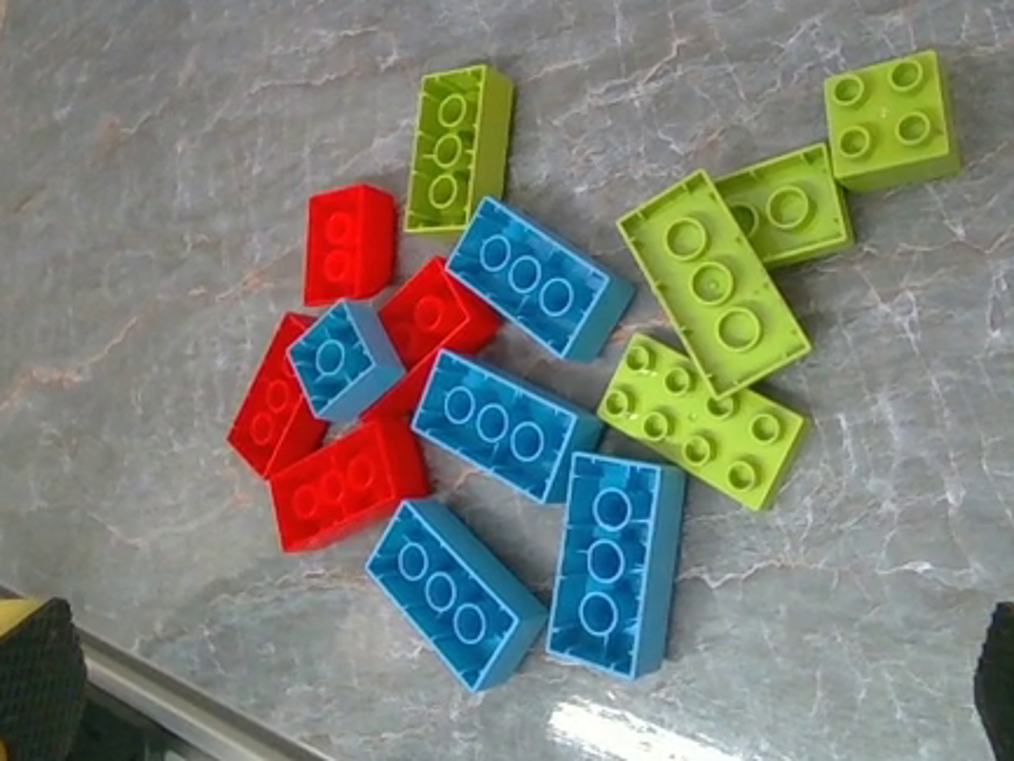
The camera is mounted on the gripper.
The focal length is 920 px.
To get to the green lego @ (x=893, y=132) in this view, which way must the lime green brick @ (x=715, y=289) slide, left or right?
right
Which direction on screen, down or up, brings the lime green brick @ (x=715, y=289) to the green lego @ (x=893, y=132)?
up
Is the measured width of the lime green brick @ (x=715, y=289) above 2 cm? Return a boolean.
True
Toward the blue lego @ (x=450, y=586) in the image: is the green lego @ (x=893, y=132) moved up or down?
down
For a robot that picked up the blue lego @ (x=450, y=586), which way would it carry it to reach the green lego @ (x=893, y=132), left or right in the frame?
right
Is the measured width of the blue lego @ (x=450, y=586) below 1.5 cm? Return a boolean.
False
